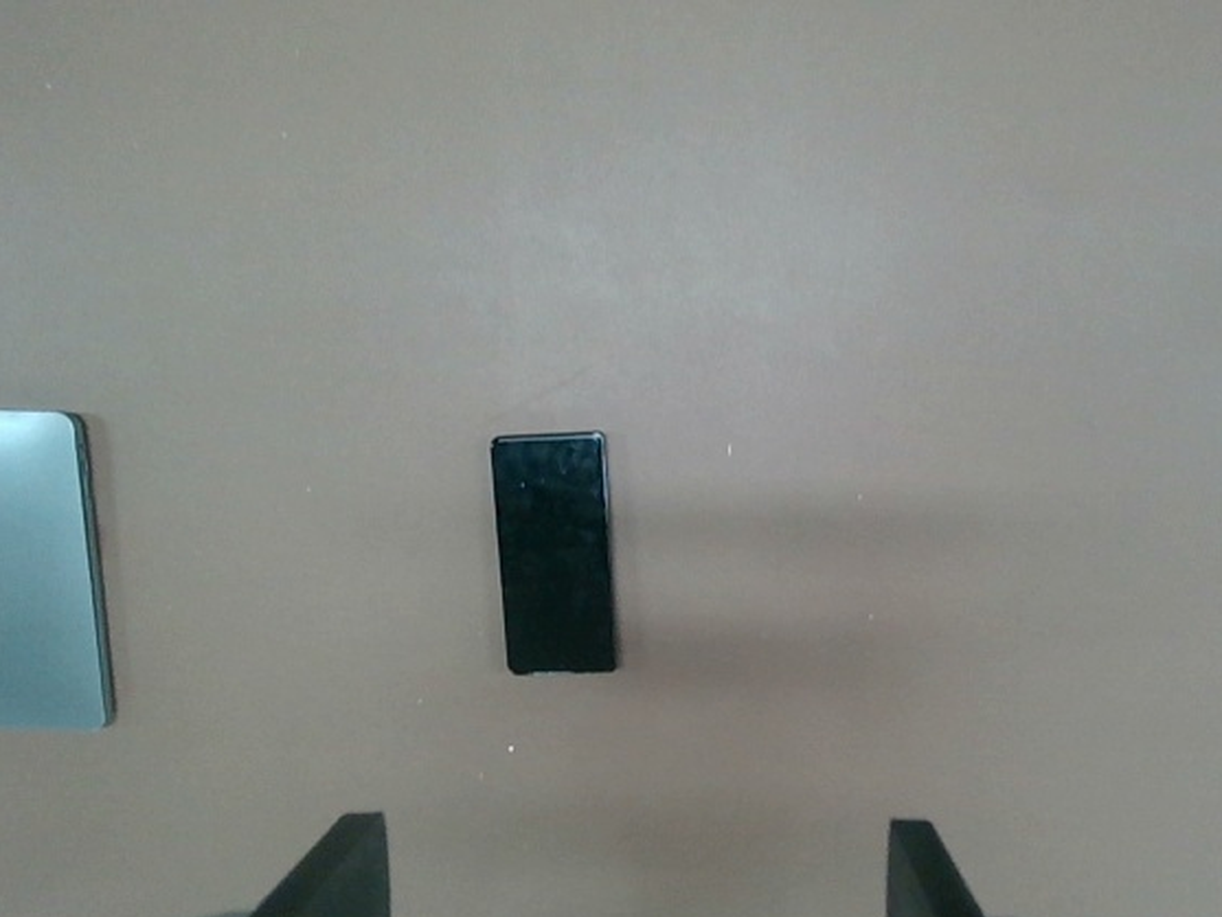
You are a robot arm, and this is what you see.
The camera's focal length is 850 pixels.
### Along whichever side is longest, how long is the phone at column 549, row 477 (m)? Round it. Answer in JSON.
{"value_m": 0.16}

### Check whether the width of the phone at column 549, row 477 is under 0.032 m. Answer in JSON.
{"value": false}

